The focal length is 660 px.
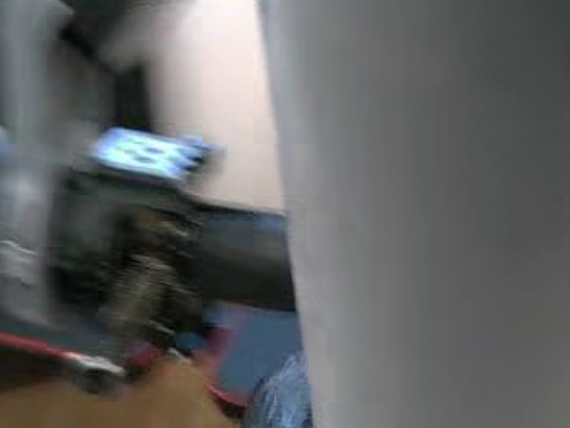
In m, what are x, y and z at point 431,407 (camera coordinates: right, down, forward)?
(0.012, 0.015, 0.050)

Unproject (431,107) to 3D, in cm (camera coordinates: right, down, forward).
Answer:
(1.0, -0.7, 4.2)

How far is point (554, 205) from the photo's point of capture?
0.04m

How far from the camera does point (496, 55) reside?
0.04 metres

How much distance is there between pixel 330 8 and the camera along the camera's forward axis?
4.4 centimetres

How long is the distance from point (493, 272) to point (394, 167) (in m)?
0.01

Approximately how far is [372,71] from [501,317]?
0.02 metres

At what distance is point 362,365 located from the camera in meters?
0.05

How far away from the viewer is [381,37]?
1.69 inches

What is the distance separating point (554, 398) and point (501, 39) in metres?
0.03

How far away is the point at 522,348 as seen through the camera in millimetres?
46

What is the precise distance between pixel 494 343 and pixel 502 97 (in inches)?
0.70

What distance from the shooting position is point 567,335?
0.04m

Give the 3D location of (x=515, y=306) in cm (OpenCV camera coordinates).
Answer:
(1.7, 0.7, 4.5)

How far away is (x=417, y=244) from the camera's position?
4.5 cm

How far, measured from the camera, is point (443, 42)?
0.135 ft
